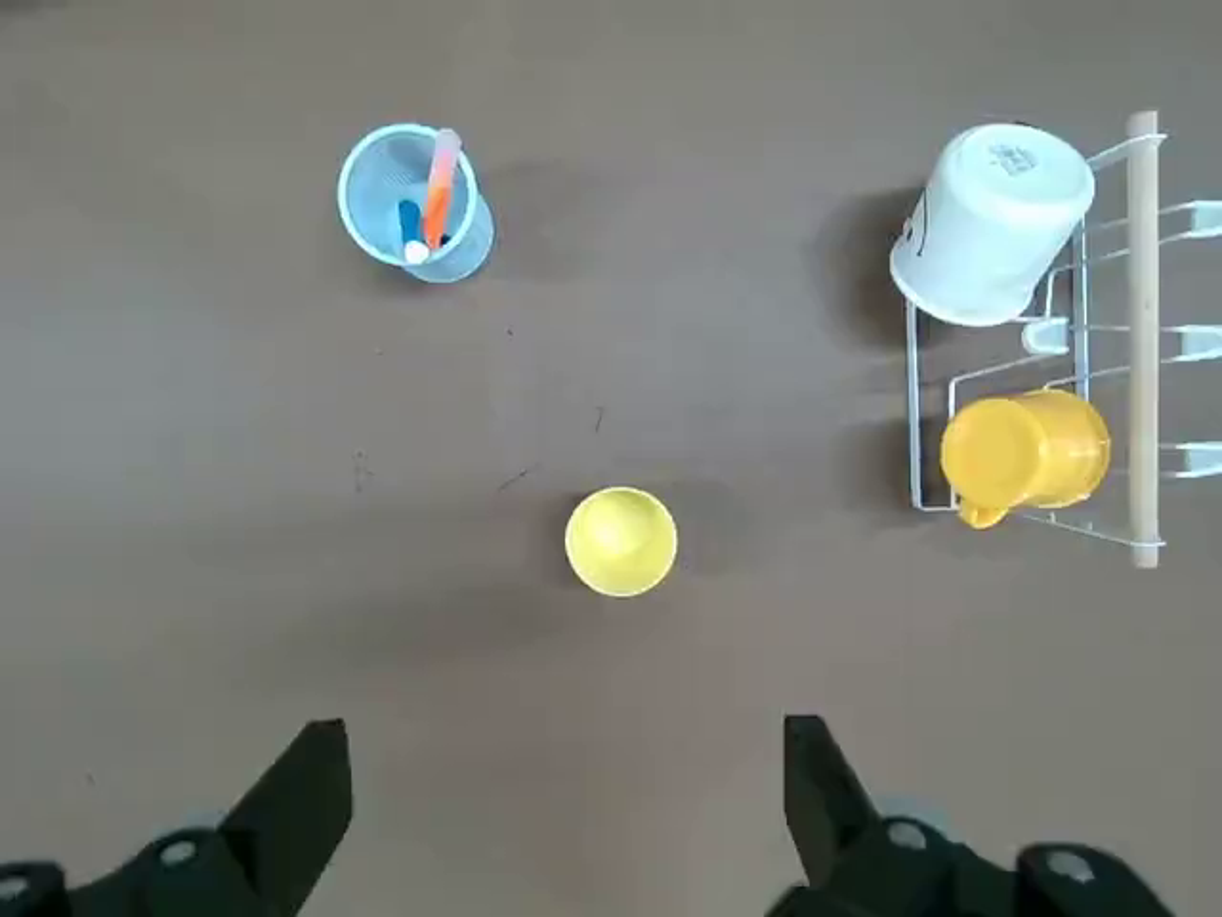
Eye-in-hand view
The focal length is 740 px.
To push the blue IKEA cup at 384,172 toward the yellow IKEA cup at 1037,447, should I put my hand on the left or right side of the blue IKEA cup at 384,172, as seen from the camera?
Left.
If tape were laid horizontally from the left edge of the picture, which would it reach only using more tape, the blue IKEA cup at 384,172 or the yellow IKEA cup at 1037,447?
The yellow IKEA cup.
